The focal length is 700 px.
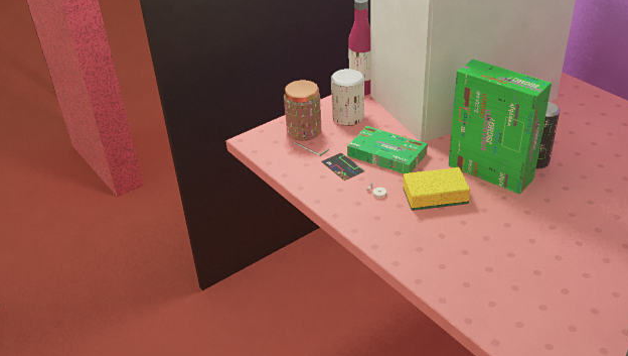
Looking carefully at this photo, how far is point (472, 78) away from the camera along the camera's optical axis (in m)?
1.31

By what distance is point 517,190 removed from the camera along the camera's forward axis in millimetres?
1366

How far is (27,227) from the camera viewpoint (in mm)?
2481

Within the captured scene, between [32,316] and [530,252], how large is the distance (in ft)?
5.16

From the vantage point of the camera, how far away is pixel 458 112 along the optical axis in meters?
1.37

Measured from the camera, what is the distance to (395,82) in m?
1.56

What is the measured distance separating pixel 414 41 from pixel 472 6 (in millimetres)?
133

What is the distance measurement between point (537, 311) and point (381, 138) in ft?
1.72

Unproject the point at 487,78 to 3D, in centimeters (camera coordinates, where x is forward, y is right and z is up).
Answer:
(129.4, 32.2, 18.5)

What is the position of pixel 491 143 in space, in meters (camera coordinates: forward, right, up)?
(1.352, 0.345, 0.066)

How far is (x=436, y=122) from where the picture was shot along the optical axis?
1.51 metres

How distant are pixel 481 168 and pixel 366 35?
0.43 metres

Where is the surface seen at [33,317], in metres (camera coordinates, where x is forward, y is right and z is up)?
(2.135, -0.864, -0.428)

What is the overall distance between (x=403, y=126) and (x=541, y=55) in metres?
0.34

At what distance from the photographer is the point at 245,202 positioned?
2124 mm

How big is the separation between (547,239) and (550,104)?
11.16 inches

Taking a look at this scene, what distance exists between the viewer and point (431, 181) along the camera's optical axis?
53.43 inches

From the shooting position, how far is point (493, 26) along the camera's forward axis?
1436 mm
